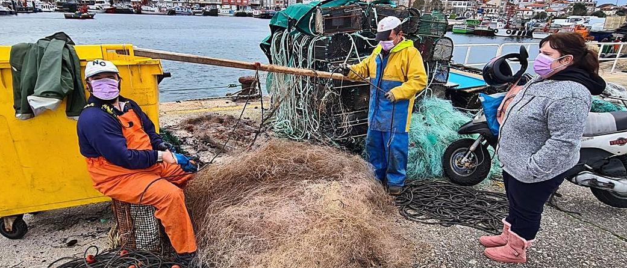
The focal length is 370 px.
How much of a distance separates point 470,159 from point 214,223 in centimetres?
252

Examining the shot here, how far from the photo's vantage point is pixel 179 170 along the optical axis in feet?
8.90

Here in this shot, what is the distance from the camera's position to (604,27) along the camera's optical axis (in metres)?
43.3

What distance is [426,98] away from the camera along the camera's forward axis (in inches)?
189

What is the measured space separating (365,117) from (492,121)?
144 cm

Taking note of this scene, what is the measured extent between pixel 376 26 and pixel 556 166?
2746 millimetres

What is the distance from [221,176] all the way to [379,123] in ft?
4.91

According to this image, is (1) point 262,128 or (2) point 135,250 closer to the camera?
(2) point 135,250

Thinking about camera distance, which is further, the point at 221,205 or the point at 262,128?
the point at 262,128

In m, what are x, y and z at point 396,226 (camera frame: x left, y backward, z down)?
(-0.64, -2.91, 0.72)

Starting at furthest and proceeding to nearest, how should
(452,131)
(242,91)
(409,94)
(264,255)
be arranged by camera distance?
1. (242,91)
2. (452,131)
3. (409,94)
4. (264,255)

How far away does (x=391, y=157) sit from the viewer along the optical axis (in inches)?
138

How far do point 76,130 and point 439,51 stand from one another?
4142 mm

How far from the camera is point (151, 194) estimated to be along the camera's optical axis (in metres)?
2.26

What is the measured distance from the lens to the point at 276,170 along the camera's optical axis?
297 cm

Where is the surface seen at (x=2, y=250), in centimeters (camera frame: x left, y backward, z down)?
(222, -259, 84)

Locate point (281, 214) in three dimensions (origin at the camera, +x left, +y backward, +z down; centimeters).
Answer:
(21, -242, 53)

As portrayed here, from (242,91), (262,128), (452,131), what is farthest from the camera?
(242,91)

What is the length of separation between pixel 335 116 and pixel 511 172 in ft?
7.16

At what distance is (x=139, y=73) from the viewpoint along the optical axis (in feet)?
8.74

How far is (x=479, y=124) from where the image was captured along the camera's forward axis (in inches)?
141

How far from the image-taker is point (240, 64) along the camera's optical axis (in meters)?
2.92

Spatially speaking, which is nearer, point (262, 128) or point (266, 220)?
point (266, 220)
